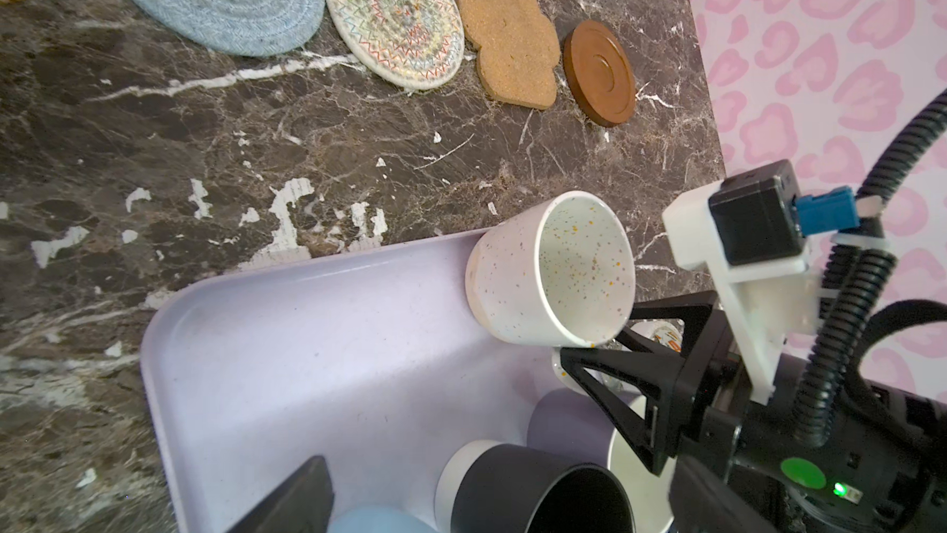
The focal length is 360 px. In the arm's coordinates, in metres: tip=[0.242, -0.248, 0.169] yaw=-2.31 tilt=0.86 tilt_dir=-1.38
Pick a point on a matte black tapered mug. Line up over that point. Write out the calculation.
Matte black tapered mug: at (513, 493)
Where the gripper would land: (345, 402)
Offset right in the picture ≈ 0.066 m
Offset up in the picture ≈ -0.038 m
Picture right, in the arm's axes = (cos(yaw), sin(yaw)) = (cos(-2.31), sin(-2.31)) = (-0.674, -0.739)
Picture up, in the arm's axes = (-sin(yaw), cos(yaw)) = (0.739, -0.674)
Move = offset right × picture right + offset up × picture up = 0.066 × (-0.674, -0.739) + (-0.038) × (0.739, -0.674) = (-0.073, -0.023) m
Goal = tip + move = (0.242, -0.248) + (-0.073, -0.023) = (0.169, -0.271) m
Distance to move = √((-0.073)² + (-0.023)²) = 0.077 m
Lined up already (within 0.02 m)? 0.077 ≥ 0.02, so no
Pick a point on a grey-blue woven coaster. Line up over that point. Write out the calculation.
Grey-blue woven coaster: at (241, 0)
Where the gripper would land: (345, 402)
Offset right in the picture ≈ -0.077 m
Offset up in the picture ≈ 0.219 m
Picture right, in the arm's axes = (cos(yaw), sin(yaw)) = (cos(-2.31), sin(-2.31)) = (-0.674, -0.739)
Picture up, in the arm's axes = (-sin(yaw), cos(yaw)) = (0.739, -0.674)
Move = offset right × picture right + offset up × picture up = -0.077 × (-0.674, -0.739) + 0.219 × (0.739, -0.674) = (0.214, -0.091) m
Goal = tip + move = (0.242, -0.248) + (0.214, -0.091) = (0.456, -0.339) m
Distance to move = √(0.214² + (-0.091)²) = 0.233 m
Lined up already (within 0.02 m)? 0.233 ≥ 0.02, so no
